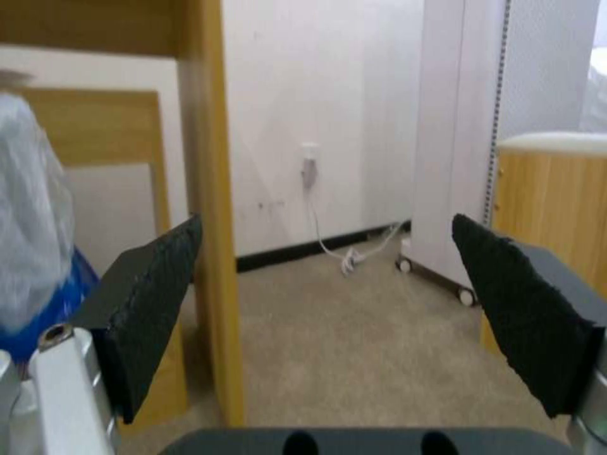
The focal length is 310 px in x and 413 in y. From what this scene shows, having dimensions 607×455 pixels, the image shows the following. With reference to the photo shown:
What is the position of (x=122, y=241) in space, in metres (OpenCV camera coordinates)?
(-0.640, 0.033, 1.071)

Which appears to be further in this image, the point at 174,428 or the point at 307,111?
the point at 307,111

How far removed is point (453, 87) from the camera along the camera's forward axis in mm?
959

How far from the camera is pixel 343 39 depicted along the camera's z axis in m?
1.33

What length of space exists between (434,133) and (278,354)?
75.1 cm

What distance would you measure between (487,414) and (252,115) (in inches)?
40.76

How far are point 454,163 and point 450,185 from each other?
0.183ft

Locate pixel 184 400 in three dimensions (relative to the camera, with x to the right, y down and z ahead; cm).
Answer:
(-25.4, 27.3, 64.4)

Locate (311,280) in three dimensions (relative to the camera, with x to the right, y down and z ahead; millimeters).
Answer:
(25, 153, 1197)

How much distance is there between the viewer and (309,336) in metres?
0.89

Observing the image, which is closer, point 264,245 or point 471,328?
point 471,328

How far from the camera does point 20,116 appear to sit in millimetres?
213

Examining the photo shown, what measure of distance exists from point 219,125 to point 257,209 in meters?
0.84

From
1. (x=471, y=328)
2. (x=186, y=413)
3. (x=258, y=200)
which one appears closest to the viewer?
(x=186, y=413)

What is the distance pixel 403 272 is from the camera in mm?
1246

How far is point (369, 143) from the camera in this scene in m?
1.49

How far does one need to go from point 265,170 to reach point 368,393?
0.80 meters

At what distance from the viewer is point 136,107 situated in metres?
0.53

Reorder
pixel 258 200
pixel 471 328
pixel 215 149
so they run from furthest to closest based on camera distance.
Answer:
pixel 258 200, pixel 471 328, pixel 215 149

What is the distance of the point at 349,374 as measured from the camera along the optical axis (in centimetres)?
75.1

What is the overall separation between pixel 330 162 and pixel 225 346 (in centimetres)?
99.2

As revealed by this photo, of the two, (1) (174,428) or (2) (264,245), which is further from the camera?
(2) (264,245)

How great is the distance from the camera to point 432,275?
1.22 m
